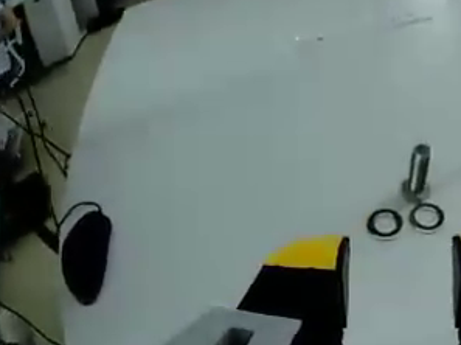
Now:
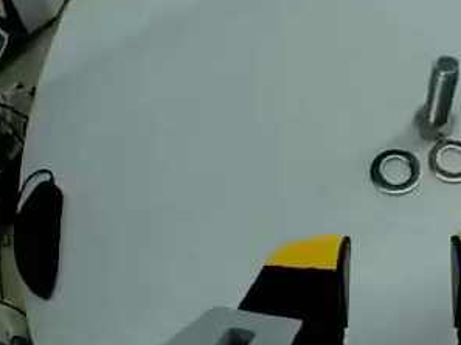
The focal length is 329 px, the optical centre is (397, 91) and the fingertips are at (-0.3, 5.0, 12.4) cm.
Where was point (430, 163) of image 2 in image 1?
[411, 219]
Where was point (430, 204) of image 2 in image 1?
[411, 248]
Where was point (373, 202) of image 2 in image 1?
[367, 246]
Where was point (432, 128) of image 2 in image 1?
[413, 194]
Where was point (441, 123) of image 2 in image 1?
[419, 191]
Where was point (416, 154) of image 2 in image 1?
[400, 212]
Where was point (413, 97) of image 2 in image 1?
[399, 171]
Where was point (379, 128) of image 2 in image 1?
[372, 191]
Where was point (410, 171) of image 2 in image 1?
[396, 224]
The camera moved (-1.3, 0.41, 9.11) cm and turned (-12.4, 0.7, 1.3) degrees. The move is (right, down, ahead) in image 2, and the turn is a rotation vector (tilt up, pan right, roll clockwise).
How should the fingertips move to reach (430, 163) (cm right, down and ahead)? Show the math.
In image 1: (411, 219)
Lens distortion: small
Corrected for the turn = (411, 219) rotated by (12.4, -0.7, -1.3) degrees = (408, 142)
Disparity in x = 408 − 430 = -22 px
Pixels from centre = 408 − 397 = 11 px
Depth = (focal length × move right − pixels from centre × move ahead) / disparity = (329 × (-1.3) − 11 × 9.11) / (-22) = (-427.7 − 100.21) / (-22) = -527.91 / (-22) = 24.0 cm
Right of the camera ≈ 2.5 cm
Down from the camera ≈ 5.4 cm
Offset = (right, down, depth) − fingertips = (2.5, 5.4, 24.0) − (-0.3, 5.0, 12.4) = (2.8, 0.4, 11.6) cm
Would closing now pinch that exact spot? no
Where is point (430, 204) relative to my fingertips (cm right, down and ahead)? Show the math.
In image 1: (411, 248)
Lens distortion: too large to triangulate
Depth ≈ 21.6 cm
Right of the camera ≈ 2.3 cm
Down from the camera ≈ 7.8 cm
Offset = (right, down, depth) − fingertips = (2.3, 7.8, 21.6) − (-0.3, 5.0, 12.4) = (2.6, 2.8, 9.2) cm
Would closing now pinch that exact spot? no
